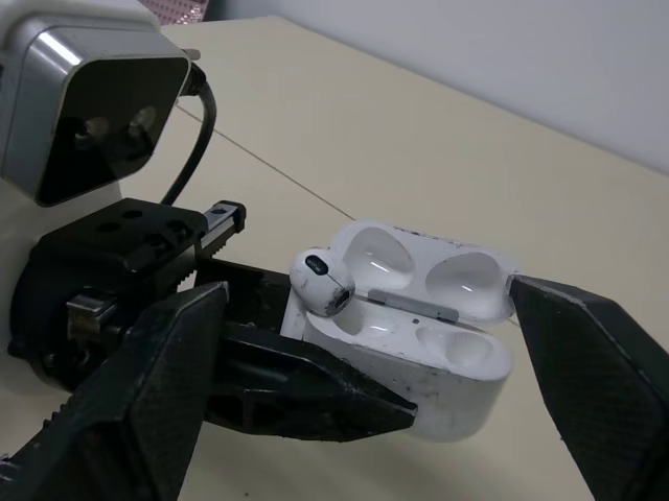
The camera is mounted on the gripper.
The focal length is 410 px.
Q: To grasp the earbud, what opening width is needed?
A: About 1.4cm
